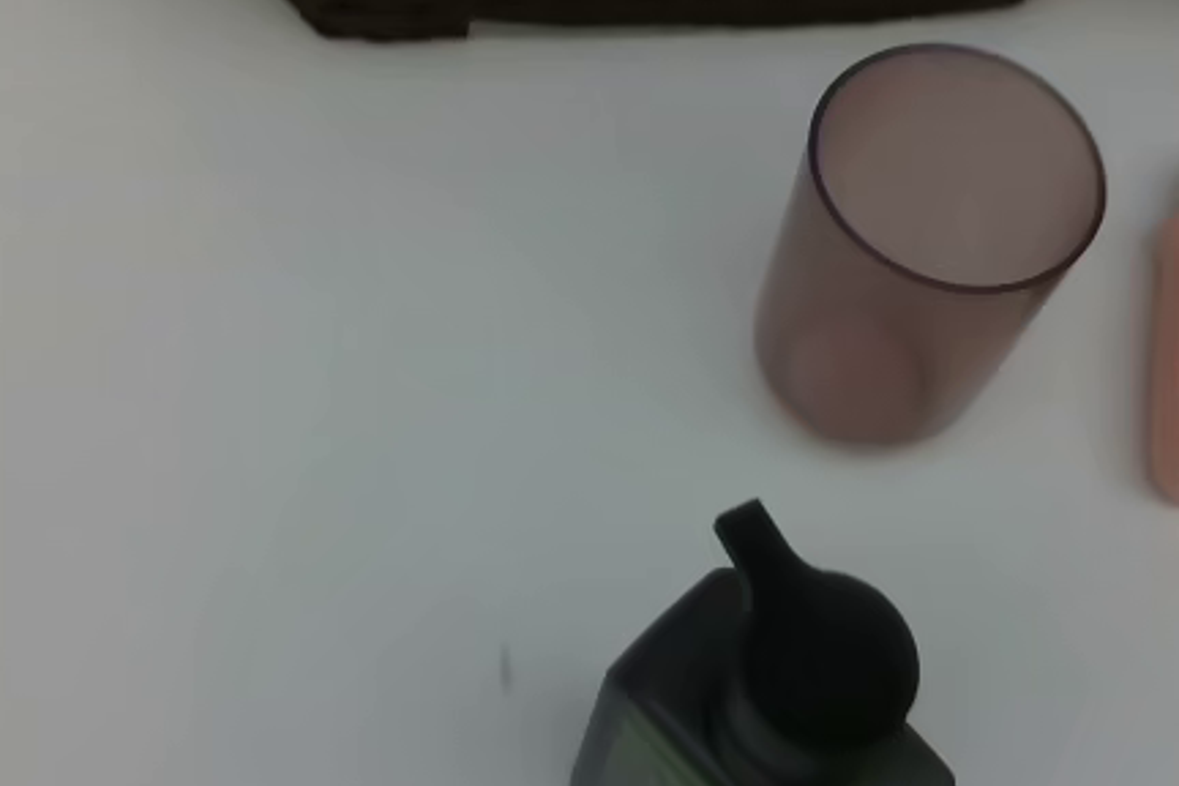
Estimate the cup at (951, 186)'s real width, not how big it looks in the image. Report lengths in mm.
66 mm.
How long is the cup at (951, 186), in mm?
112 mm.
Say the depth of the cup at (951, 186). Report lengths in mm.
402 mm.
